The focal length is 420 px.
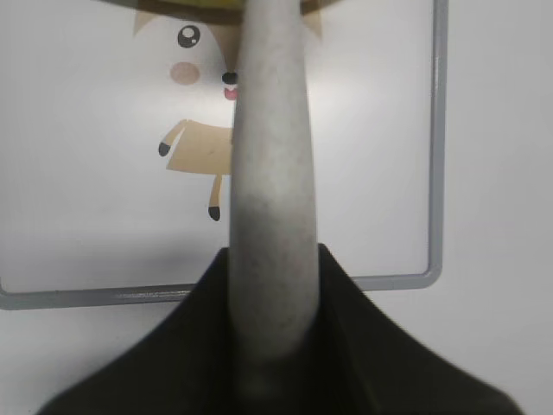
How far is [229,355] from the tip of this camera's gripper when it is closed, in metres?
0.033

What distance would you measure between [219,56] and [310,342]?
15.4cm

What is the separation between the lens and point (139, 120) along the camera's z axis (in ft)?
0.665

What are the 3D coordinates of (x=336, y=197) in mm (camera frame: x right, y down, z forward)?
(30, 3, 216)

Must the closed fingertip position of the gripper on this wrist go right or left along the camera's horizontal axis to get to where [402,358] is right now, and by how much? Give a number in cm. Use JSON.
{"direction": "right", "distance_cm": 2.1}

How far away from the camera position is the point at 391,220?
0.723 feet

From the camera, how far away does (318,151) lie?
0.213 m

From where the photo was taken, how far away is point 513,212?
23.3cm

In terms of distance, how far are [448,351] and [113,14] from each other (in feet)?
0.798

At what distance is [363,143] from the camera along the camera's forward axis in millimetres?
216

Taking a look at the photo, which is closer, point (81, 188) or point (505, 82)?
point (81, 188)

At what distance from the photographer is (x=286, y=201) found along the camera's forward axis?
96mm

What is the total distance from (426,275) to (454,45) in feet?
0.396

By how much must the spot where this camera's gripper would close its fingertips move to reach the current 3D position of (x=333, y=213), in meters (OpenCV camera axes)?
(0.030, -0.014, 0.095)

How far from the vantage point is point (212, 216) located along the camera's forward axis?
20.9 cm

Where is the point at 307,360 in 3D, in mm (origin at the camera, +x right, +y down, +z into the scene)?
(6, 35, 89)

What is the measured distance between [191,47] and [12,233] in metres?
0.121

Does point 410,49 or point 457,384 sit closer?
point 457,384

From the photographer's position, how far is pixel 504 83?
0.227 meters

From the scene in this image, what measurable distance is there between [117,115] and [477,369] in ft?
0.764

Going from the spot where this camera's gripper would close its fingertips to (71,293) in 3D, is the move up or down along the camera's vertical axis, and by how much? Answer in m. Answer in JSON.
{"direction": "down", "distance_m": 0.024}

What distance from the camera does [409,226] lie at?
0.727 feet

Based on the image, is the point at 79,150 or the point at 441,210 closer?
the point at 79,150

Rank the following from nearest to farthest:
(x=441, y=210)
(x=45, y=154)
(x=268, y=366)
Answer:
(x=268, y=366)
(x=45, y=154)
(x=441, y=210)

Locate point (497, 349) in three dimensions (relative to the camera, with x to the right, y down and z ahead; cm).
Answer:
(12.2, 8.8, 23.8)

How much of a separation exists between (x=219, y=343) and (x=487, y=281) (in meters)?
0.203

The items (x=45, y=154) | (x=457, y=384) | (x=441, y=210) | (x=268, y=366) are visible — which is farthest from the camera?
(x=441, y=210)
